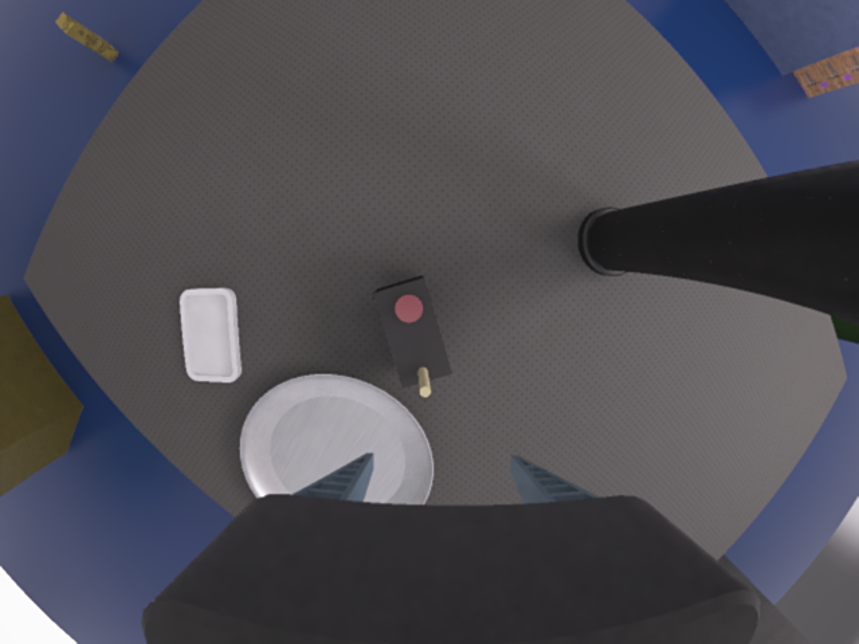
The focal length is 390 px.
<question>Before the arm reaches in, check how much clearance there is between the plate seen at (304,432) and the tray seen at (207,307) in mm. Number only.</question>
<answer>45</answer>
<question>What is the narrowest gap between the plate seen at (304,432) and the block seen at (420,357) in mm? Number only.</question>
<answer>29</answer>
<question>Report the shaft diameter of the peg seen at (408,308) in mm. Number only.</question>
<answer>28</answer>
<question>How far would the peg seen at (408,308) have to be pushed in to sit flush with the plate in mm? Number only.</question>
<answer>7</answer>
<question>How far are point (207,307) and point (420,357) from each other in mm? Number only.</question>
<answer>291</answer>
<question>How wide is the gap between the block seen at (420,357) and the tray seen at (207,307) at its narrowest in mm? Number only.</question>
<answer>186</answer>
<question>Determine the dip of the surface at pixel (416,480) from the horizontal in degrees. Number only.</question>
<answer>29</answer>
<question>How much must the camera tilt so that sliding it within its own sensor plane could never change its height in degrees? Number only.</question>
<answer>9</answer>
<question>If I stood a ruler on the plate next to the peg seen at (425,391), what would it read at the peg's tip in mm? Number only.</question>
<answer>65</answer>
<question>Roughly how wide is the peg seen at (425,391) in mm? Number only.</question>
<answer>10</answer>
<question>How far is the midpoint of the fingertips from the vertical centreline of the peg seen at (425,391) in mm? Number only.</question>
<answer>36</answer>
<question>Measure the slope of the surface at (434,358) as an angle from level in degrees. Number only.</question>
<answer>0</answer>
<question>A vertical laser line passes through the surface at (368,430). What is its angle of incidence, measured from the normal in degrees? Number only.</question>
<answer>0</answer>
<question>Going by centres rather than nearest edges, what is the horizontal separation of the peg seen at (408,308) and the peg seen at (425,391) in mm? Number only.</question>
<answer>69</answer>
